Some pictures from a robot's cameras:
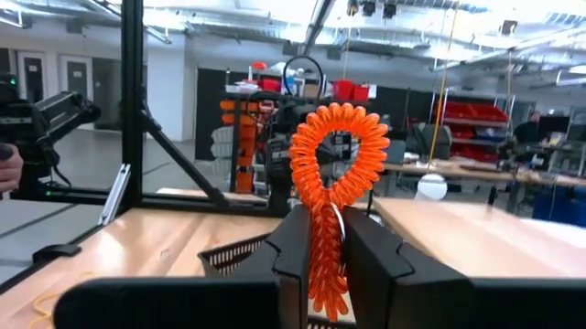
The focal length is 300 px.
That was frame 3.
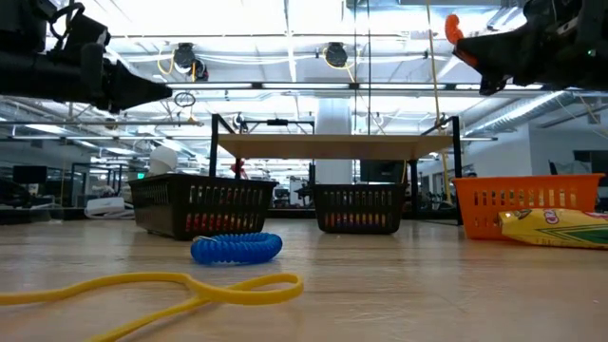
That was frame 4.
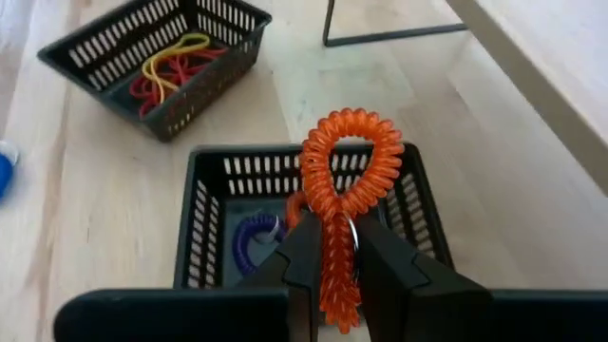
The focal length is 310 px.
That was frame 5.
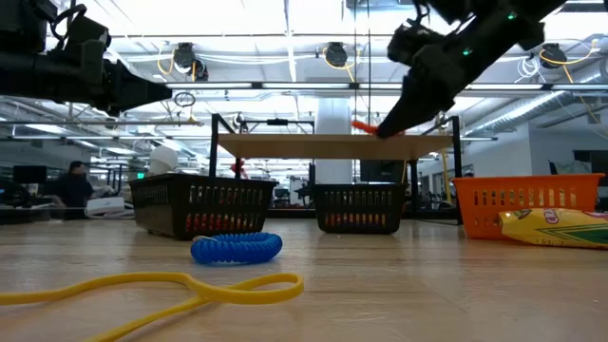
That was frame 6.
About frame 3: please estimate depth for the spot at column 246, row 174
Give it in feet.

It's 8.9 feet away.

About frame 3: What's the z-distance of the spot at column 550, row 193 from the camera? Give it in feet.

Maybe 8.3 feet.

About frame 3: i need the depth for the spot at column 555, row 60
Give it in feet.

Close to 14.3 feet.

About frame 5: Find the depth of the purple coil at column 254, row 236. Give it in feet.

Approximately 0.7 feet.

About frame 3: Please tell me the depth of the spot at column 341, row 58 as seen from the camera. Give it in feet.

That's 14.9 feet.

